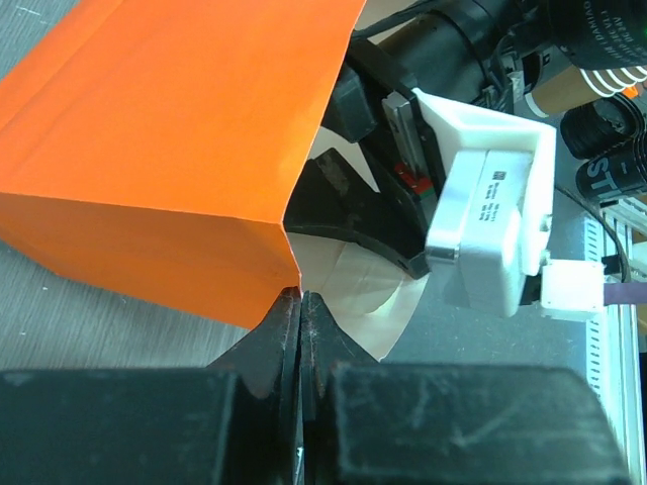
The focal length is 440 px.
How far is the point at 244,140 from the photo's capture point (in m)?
0.133

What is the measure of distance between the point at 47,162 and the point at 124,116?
0.134 ft

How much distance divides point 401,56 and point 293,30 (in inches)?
2.02

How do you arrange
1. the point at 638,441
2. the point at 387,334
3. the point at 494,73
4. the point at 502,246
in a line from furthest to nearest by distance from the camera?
the point at 638,441 → the point at 387,334 → the point at 494,73 → the point at 502,246

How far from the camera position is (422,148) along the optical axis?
172 millimetres

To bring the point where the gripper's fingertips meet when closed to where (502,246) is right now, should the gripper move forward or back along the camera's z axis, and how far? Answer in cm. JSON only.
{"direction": "back", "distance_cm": 2.6}

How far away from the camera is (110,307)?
1.097 feet

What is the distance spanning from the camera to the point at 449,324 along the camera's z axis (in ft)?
1.640

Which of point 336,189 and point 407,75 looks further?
point 336,189

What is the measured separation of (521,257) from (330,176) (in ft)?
0.445

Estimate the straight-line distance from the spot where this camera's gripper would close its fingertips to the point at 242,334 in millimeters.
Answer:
249

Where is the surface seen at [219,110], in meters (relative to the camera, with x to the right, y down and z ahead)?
(-0.035, -0.044, 0.144)

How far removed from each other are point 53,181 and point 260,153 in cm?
9.5

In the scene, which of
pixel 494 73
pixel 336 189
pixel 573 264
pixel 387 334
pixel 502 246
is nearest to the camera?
pixel 502 246

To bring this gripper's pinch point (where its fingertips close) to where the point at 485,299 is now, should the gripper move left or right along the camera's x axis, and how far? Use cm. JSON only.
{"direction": "right", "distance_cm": 6.1}

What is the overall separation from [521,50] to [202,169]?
0.145 meters

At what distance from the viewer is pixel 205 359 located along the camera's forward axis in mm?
362

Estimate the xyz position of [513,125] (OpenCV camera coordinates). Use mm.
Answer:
(58, -36, 135)

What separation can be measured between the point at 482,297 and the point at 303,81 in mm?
89

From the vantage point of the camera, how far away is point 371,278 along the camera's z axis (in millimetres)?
228

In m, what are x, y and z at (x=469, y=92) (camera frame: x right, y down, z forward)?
(0.062, -0.063, 0.187)

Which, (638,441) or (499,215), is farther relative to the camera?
(638,441)

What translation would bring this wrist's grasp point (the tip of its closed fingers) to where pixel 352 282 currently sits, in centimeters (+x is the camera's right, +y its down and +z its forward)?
(2.3, 0.2, 8.2)

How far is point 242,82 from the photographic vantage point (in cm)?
14.7

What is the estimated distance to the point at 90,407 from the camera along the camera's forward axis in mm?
31

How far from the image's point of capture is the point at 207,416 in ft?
0.105

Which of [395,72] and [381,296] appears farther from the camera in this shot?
[381,296]
